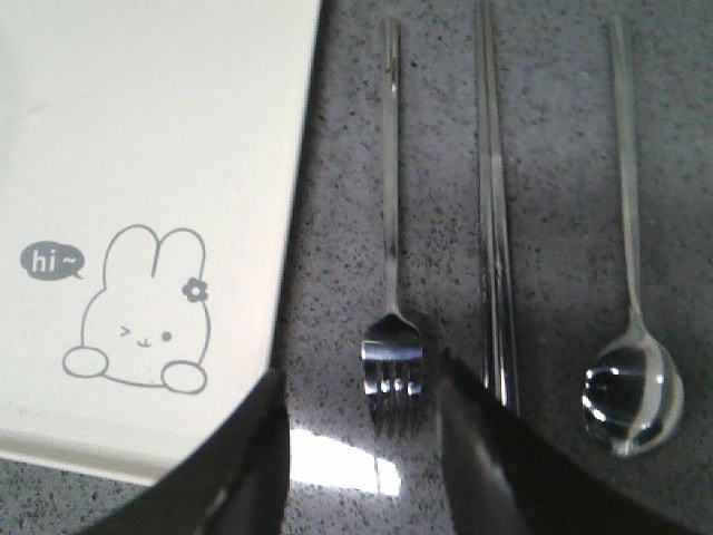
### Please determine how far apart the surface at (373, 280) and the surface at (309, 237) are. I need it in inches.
1.4 in

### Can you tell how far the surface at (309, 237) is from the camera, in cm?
24.6 cm

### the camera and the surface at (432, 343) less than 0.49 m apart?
yep

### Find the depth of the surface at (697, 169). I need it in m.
0.231 m

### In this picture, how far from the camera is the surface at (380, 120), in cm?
25.2 cm

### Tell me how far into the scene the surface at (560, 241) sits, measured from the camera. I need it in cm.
23.3 cm

